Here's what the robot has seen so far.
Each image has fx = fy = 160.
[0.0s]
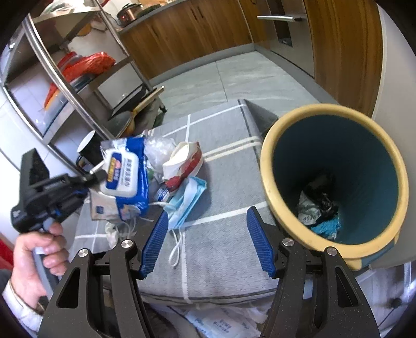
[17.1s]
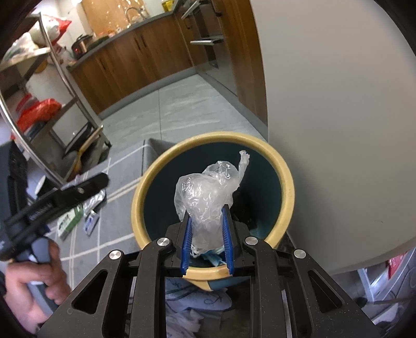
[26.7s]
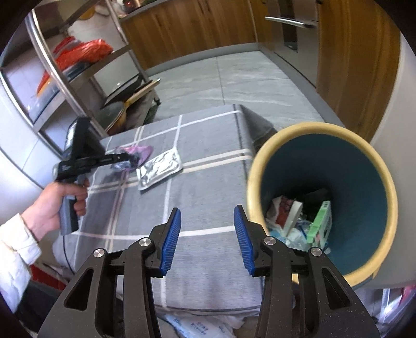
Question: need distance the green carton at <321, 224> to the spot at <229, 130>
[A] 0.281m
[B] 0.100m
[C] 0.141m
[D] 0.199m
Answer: [A]

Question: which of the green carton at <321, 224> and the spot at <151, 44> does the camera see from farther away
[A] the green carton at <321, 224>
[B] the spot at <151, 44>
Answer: [B]

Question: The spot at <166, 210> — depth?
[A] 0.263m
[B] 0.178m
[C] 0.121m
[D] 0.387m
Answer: [A]

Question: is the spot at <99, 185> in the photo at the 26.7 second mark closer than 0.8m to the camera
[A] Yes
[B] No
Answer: [A]

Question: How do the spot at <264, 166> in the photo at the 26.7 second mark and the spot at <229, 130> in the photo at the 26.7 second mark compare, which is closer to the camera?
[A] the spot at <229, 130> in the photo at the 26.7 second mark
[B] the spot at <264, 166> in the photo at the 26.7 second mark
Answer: [B]

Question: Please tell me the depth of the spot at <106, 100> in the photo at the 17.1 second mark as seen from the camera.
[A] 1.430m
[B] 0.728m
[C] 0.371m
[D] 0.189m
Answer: [A]

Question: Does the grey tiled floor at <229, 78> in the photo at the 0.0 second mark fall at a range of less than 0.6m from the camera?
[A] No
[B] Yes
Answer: [A]

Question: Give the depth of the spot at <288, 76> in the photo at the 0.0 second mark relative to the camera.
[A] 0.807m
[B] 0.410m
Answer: [A]

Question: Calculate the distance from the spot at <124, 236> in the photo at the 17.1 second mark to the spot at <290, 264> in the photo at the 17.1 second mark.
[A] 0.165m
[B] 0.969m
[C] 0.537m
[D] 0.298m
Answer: [D]

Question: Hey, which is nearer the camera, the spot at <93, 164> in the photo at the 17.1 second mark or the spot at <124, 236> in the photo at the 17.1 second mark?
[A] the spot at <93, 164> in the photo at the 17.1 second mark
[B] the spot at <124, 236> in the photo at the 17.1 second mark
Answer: [B]

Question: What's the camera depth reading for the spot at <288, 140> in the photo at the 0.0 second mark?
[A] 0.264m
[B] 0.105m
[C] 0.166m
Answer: [A]

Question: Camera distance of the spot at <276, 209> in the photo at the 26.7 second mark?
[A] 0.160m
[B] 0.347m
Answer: [B]

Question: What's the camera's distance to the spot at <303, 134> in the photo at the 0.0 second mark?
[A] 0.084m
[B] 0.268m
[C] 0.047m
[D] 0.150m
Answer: [B]

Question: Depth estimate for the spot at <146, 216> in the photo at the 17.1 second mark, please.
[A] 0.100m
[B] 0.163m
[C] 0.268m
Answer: [C]

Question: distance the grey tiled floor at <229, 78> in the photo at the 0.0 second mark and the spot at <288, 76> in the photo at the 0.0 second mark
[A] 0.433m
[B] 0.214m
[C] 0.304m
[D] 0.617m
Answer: [A]

